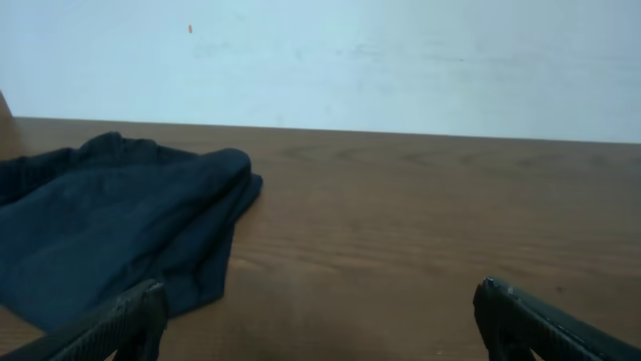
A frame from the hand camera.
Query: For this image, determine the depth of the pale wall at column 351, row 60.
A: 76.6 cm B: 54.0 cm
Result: B
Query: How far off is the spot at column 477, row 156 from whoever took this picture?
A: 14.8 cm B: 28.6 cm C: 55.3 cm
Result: C
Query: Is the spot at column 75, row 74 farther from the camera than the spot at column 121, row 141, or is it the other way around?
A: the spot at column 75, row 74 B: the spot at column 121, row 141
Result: A
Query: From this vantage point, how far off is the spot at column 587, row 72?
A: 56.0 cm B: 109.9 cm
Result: A
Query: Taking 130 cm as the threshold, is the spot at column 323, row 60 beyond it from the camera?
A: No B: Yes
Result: A
